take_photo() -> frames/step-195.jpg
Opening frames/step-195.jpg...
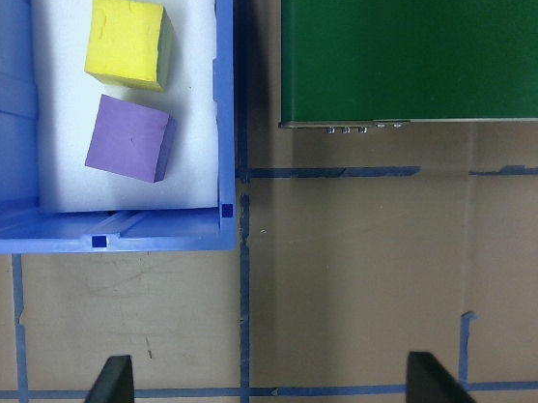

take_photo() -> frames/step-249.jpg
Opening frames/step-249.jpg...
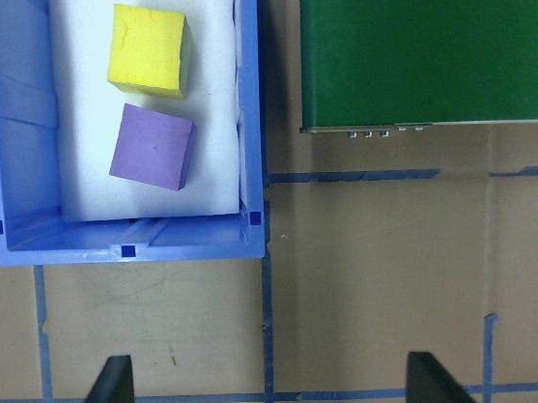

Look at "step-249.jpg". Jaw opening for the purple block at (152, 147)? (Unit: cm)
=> 5.9
